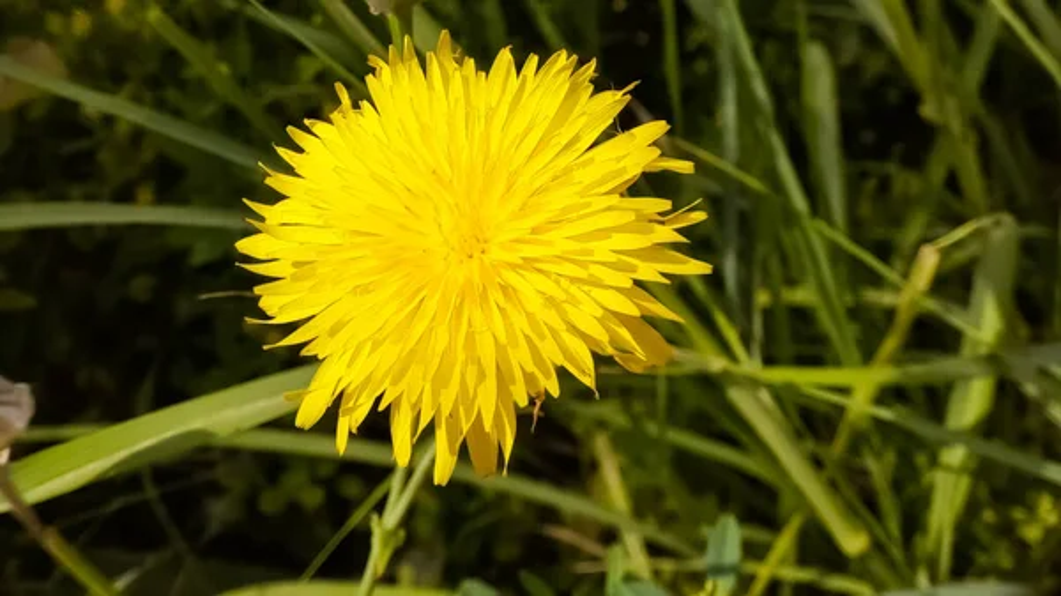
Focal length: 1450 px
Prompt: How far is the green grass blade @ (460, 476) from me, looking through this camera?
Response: 14.6 centimeters

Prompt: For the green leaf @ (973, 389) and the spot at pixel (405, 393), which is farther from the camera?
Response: the green leaf @ (973, 389)

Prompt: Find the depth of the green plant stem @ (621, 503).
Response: 15.5 centimeters

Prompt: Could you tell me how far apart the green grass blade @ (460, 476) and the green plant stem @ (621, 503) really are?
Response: 1.9 centimeters

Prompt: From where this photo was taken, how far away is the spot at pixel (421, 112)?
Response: 11.1 centimeters

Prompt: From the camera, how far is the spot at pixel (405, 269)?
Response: 11.0 centimeters

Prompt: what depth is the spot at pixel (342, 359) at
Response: 10.9 centimeters

